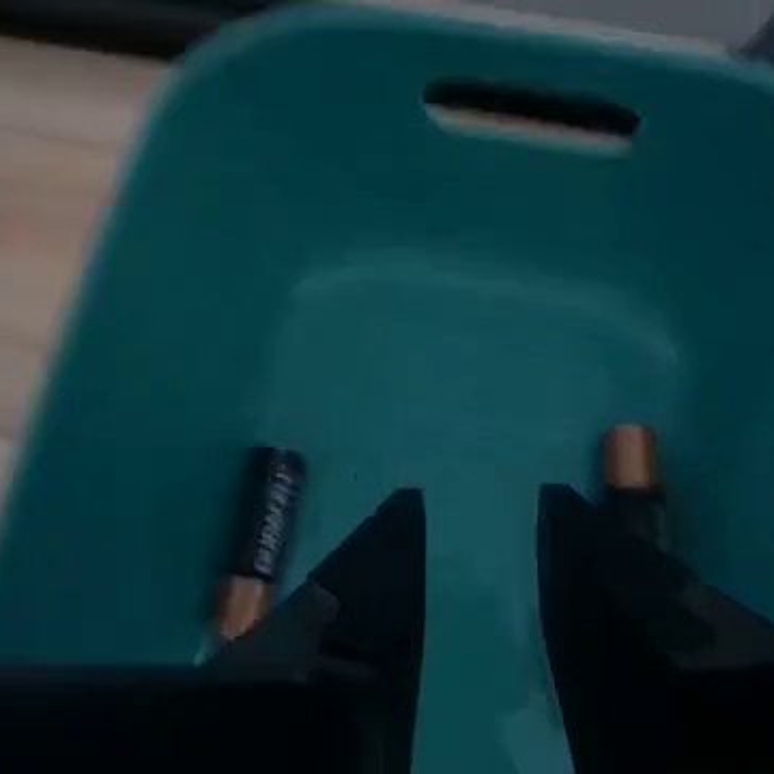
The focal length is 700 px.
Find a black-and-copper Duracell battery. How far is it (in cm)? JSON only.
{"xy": [274, 469], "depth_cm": 18.4}
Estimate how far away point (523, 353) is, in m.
0.199
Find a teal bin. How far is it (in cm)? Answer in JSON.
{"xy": [403, 291], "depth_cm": 20.5}
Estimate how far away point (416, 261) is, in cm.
20.4
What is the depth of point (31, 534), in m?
0.119
